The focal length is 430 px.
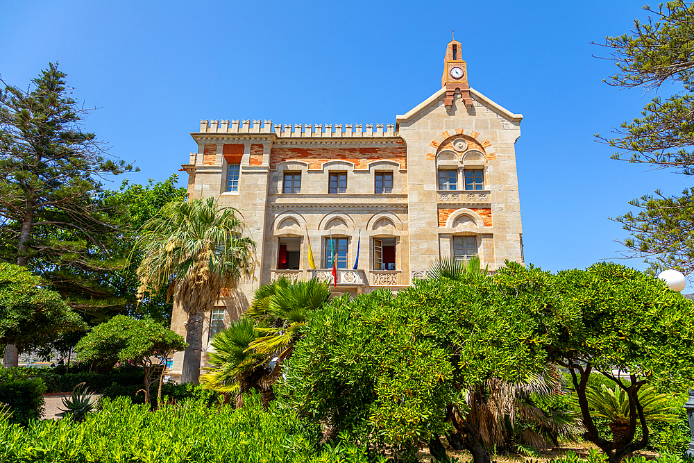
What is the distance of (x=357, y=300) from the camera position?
645 centimetres

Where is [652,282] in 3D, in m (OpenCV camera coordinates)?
(3.94, 0.65, 5.54)

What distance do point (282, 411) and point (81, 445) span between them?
2.40 meters

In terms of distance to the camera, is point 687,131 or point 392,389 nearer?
point 392,389

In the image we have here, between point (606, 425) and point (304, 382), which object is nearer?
point (304, 382)

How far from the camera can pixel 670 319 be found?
490cm

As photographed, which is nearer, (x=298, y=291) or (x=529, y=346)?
(x=529, y=346)

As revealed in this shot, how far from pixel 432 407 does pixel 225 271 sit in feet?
41.0

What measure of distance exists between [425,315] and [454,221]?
15.8m

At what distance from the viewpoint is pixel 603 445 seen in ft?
21.7

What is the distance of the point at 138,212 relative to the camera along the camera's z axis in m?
25.8

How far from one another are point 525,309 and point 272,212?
17.4 m

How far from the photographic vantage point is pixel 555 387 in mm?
9391

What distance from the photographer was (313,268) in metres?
20.0

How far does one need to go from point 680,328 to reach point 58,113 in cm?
2676

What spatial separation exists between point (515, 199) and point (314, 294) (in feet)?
44.5

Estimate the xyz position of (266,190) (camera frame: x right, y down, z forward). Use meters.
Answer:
(-4.04, -2.06, 21.66)

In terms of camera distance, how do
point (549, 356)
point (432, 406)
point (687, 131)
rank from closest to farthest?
point (432, 406)
point (549, 356)
point (687, 131)

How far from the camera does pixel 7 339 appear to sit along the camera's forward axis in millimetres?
10008

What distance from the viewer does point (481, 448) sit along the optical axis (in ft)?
21.4

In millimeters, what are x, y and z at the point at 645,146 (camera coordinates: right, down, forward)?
(9178, -2622, 13203)

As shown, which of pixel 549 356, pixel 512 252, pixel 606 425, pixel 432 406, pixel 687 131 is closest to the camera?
pixel 432 406

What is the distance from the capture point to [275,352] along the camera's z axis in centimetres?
1062
